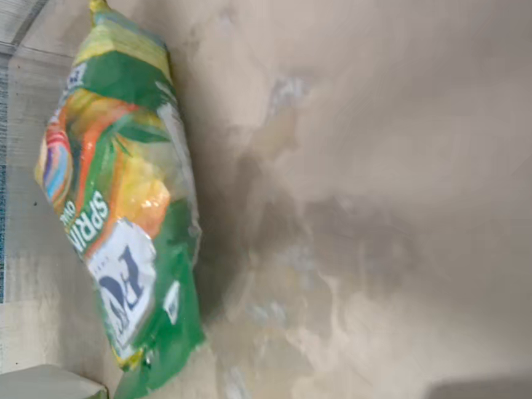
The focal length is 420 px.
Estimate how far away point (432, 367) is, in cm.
9.5
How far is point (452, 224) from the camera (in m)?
0.09
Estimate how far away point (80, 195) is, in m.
0.17
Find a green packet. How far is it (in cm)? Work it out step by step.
Location: (113, 172)
Endpoints: (85, 38), (157, 387)
Apparent size = √((157 - 85)² + (387 - 38)²) = 356 px
Real size ≈ 14.1 cm
Depth = focal length × real size / apparent size = 420 × 14.1 / 356 = 16.6 cm
